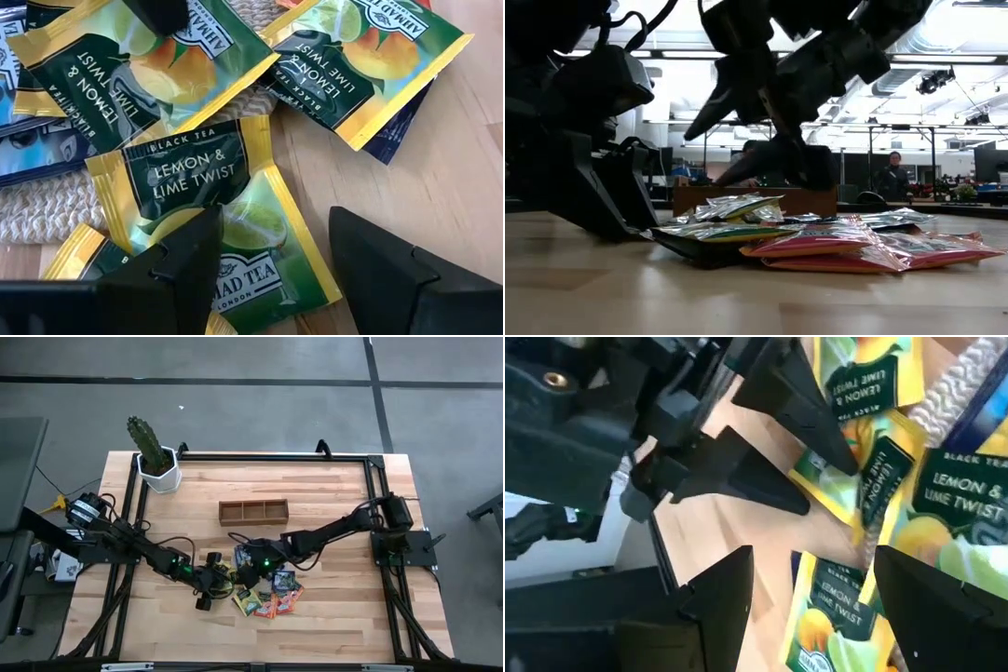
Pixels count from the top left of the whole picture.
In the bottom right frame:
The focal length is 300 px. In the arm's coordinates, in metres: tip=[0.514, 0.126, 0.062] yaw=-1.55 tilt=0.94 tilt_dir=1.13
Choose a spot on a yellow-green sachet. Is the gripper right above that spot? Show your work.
Yellow-green sachet: pixel (827, 610)
Where the gripper would land: (894, 546)
Offset right in the image ≈ -0.041 m
Offset up in the image ≈ -0.040 m
Image right, in the arm's axes = (cos(yaw), sin(yaw)) = (cos(-1.55), sin(-1.55)) = (0.021, -1.000)
Image up, in the arm's axes = (-sin(yaw), cos(yaw)) = (1.000, 0.021)
Move = offset right · image right + offset up · image up = -0.041 · (0.021, -1.000) + (-0.040) · (1.000, 0.021) = (-0.041, 0.040) m
New position = tip + move = (0.514, 0.126) + (-0.041, 0.040) = (0.473, 0.166) m
Distance to move = √((-0.041)² + 0.040²) = 0.057 m
Lined up (within 0.02 m)? 0.057 ≥ 0.02, so no
